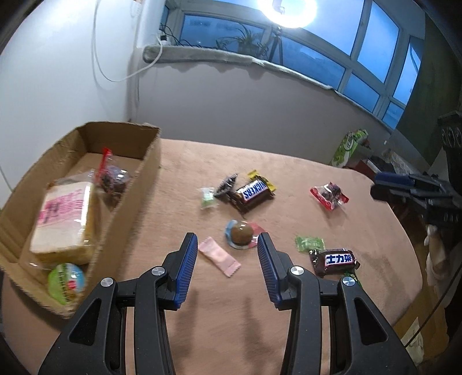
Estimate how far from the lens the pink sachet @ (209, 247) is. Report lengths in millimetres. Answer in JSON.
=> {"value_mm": 191}
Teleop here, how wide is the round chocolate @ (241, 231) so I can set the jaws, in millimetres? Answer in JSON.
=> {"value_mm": 27}
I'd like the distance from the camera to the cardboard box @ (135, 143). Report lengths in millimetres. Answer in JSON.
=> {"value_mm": 250}
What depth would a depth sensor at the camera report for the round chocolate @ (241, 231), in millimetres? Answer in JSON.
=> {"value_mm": 204}
